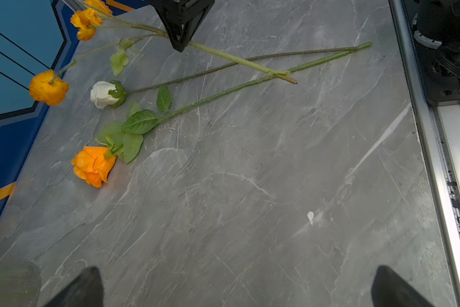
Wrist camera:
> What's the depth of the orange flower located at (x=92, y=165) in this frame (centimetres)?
43.7 centimetres.
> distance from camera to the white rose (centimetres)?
51.9 centimetres.
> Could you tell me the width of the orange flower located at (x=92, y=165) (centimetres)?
5.5 centimetres.
